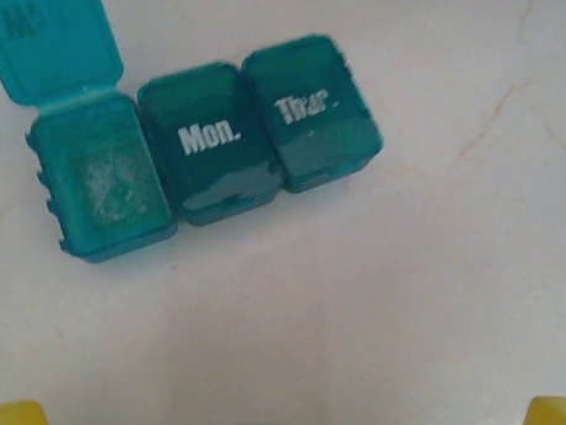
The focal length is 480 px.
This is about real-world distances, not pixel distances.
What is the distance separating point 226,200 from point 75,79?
0.048 metres

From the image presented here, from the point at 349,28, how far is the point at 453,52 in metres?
0.038

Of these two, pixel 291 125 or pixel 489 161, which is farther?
pixel 489 161

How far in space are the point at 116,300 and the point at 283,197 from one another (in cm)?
5.7

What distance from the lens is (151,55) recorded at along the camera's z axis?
0.507 feet

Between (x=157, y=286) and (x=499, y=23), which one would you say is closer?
(x=157, y=286)

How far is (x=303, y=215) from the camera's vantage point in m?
0.147

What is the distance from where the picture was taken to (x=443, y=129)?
163mm

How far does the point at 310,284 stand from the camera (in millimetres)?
141

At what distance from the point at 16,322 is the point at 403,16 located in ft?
0.516

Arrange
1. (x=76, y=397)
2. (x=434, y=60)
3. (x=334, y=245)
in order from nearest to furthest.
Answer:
(x=76, y=397) < (x=334, y=245) < (x=434, y=60)

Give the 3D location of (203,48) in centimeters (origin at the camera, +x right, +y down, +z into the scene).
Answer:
(-2.6, -5.2, 15.8)

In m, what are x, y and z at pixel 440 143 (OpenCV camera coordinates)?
(0.052, -0.023, 0.161)

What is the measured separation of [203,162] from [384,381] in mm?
80

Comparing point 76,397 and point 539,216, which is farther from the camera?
point 539,216

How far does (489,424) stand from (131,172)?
0.403ft

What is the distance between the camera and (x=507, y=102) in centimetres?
17.0

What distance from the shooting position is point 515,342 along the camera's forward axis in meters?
0.146

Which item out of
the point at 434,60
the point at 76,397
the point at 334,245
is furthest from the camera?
the point at 434,60

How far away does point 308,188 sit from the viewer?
0.137 metres

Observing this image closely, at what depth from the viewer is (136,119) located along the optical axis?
12.4 cm

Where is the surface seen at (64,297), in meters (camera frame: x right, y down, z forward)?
(-0.060, 0.023, 0.130)

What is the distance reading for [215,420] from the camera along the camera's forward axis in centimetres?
12.7
